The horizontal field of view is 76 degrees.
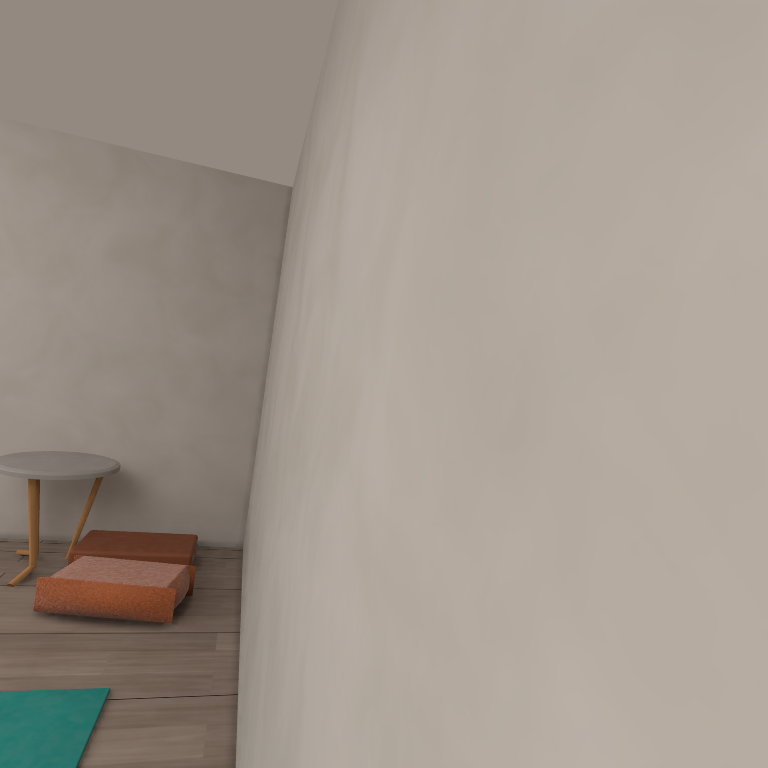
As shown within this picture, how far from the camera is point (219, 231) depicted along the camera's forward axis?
3229 millimetres

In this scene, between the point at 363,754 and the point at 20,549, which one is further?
the point at 20,549

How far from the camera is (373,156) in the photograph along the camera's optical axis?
0.662m

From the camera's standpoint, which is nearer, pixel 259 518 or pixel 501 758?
pixel 501 758

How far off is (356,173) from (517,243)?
1.982ft

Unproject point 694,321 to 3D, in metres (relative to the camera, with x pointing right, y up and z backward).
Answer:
(0.092, 0.018, -0.144)

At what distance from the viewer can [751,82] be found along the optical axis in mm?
136

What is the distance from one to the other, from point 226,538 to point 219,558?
0.708 ft

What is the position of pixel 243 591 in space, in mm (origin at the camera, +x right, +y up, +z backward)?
(-720, -1063, -2494)

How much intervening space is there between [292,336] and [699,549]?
5.055 ft

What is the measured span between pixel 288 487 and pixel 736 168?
3.556 feet

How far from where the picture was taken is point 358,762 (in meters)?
0.386

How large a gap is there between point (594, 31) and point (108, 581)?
2.660m

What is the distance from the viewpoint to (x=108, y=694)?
5.723ft

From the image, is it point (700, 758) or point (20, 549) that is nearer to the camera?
point (700, 758)

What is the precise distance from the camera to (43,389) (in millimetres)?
2991

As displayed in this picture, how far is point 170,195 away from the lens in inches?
123.69

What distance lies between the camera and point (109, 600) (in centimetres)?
218.1

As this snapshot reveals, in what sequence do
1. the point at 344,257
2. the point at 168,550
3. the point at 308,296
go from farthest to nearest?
the point at 168,550 > the point at 308,296 > the point at 344,257

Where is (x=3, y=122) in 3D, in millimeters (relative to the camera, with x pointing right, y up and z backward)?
(-2256, 1550, -2886)

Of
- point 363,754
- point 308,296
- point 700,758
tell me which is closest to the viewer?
point 700,758

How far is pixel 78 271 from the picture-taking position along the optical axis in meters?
3.018
